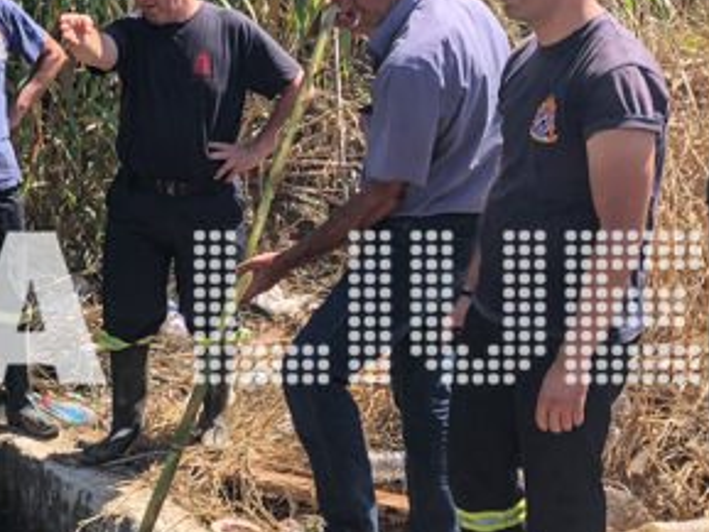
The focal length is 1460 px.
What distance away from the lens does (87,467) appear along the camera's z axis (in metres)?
4.03

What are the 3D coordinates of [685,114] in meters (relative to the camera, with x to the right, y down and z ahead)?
(1.08, -0.50, 5.07)

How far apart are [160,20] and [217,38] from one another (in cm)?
16

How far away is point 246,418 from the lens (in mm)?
4306

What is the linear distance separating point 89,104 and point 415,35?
198 cm

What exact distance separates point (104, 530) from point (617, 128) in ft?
6.17

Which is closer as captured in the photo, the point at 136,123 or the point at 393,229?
the point at 393,229

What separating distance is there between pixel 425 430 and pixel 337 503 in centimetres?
27

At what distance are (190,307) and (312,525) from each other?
712 mm

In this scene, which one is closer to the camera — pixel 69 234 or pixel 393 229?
pixel 393 229

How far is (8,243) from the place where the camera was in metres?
4.16

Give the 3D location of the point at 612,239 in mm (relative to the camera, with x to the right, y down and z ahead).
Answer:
(438, -45, 2612)

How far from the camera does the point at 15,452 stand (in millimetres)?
4170

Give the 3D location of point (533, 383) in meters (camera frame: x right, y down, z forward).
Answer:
(0.33, 0.22, 2.79)

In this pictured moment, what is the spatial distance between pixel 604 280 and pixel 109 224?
6.05 ft

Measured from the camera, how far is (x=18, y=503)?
13.8 ft

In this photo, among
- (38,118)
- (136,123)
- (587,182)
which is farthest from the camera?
(38,118)

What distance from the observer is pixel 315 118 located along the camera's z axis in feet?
19.4

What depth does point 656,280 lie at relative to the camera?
454cm

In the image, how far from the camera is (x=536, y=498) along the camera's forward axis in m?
2.82

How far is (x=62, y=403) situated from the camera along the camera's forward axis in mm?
4435

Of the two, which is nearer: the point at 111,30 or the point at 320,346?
the point at 320,346

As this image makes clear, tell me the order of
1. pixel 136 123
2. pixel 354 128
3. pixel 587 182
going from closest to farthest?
pixel 587 182, pixel 136 123, pixel 354 128
